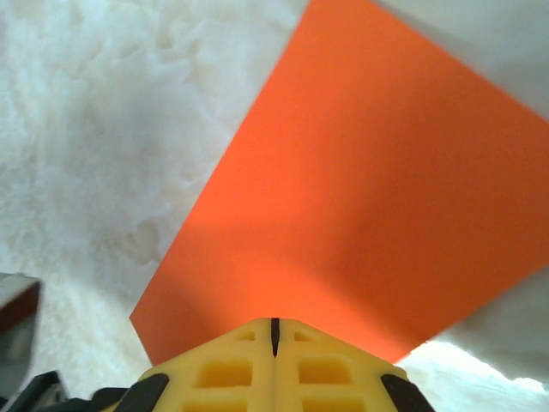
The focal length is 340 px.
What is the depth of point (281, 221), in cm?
12.1
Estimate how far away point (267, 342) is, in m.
0.076
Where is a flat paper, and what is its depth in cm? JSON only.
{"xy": [369, 189], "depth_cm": 9.7}
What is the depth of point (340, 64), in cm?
10.1
